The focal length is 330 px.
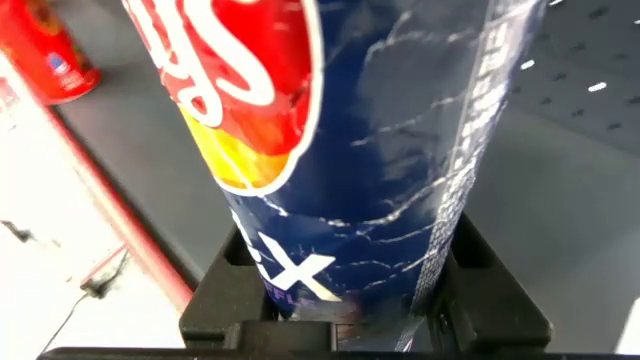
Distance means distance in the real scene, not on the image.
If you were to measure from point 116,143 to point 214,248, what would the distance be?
0.164 metres

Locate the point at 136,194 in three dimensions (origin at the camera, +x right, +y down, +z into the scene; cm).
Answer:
(-14.9, 1.0, 26.5)

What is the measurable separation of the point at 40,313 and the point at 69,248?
0.249 metres

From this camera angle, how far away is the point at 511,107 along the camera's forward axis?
0.973 ft

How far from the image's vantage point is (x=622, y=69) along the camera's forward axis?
0.750 feet

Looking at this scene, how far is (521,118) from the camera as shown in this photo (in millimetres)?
290

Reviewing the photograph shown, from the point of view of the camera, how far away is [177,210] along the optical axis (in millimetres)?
253

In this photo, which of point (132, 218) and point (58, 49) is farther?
point (58, 49)

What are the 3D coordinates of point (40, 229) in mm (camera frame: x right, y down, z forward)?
(-1222, 209, 1426)

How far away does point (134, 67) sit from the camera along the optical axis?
39.1 cm

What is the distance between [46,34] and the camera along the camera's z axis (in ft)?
1.025

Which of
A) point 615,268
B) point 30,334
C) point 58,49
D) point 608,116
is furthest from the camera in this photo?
point 30,334

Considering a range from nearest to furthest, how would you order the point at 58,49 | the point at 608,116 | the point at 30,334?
1. the point at 608,116
2. the point at 58,49
3. the point at 30,334

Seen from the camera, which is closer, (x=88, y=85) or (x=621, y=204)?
(x=621, y=204)

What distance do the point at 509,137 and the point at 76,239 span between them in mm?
1625

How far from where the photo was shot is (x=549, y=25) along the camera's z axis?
24.3 centimetres

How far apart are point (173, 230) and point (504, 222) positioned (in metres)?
0.239

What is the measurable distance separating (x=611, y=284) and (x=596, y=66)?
0.153 m

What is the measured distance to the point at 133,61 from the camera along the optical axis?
0.400 m

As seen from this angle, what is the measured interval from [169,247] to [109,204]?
0.246 feet

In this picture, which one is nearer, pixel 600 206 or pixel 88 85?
pixel 600 206

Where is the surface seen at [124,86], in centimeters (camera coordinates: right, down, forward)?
(-22.0, -10.7, 36.7)

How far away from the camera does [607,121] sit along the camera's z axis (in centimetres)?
25.3
